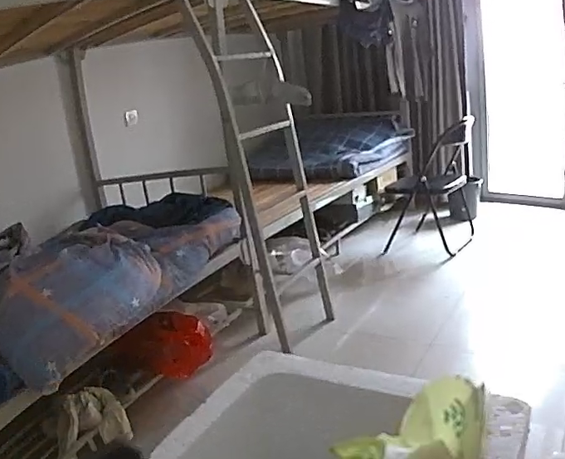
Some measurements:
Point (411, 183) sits 3.00 metres from the camera.
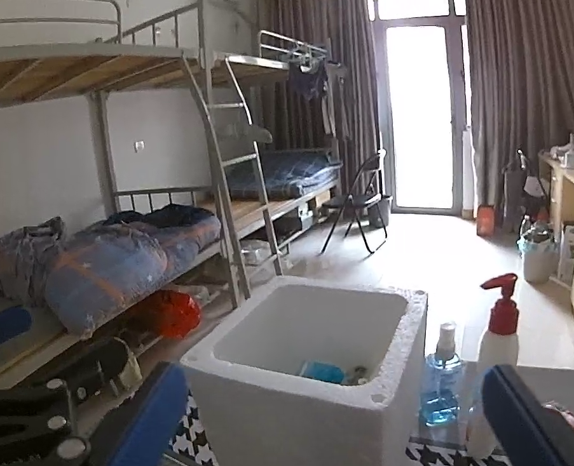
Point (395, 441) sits 0.26 metres from the camera.
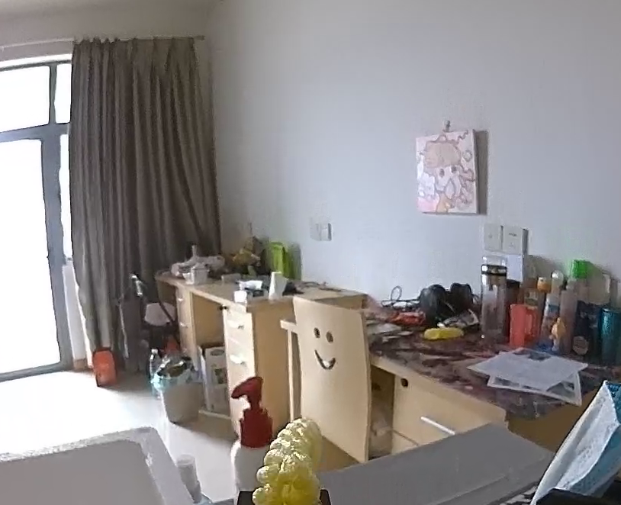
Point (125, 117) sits 3.34 metres from the camera.
